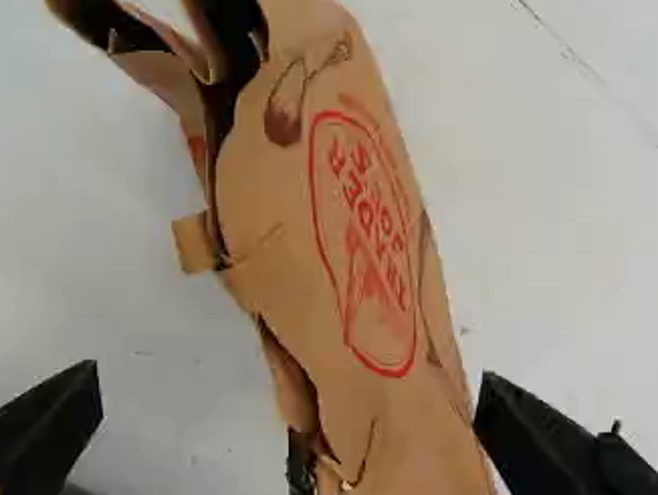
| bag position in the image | 374,255 |
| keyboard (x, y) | not in the image |
